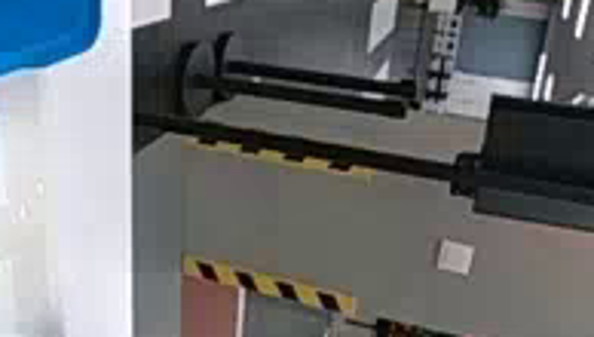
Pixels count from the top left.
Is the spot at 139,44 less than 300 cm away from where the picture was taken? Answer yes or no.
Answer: yes
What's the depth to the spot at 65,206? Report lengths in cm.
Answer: 64.0 cm
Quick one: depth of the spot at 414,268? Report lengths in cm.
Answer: 270.2 cm
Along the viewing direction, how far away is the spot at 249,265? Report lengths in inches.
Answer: 115.0 in
